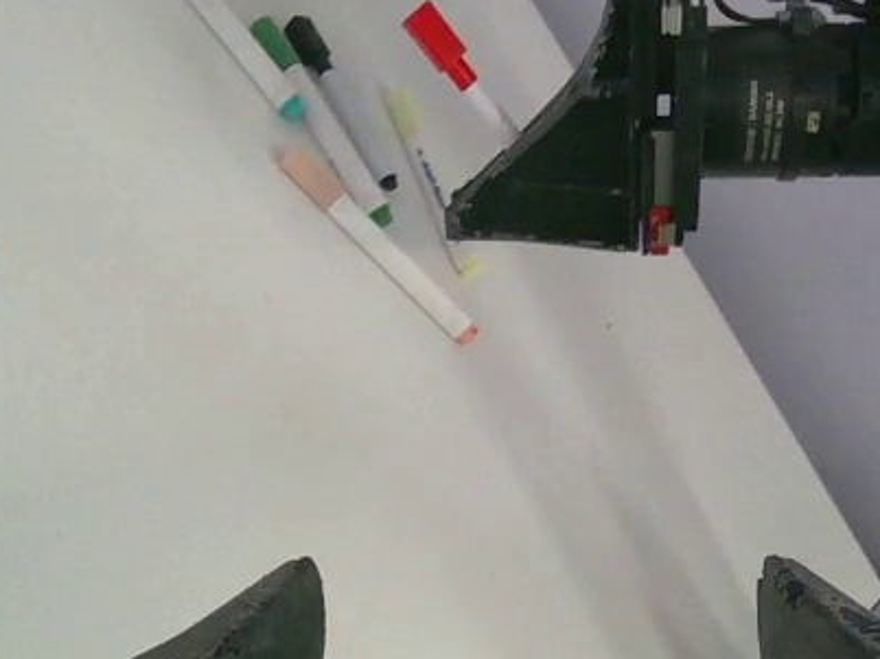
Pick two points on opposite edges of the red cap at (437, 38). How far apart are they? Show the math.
Physical size ≈ 3.3 cm
Edge pixels: (416, 12), (473, 83)
Apparent size = sqrt((473 - 416)^2 + (83 - 12)^2) = 91 px
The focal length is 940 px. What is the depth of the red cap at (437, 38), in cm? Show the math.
Distance = focal length * physical size / apparent size = 940 * 3.3 / 91 = 34.1 cm
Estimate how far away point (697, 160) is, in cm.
34.6
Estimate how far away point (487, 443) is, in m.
0.449
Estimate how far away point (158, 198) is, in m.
0.376
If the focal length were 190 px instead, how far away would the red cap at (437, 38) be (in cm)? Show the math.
Distance = focal length * physical size / apparent size = 190 * 3.3 / 91 = 6.9 cm
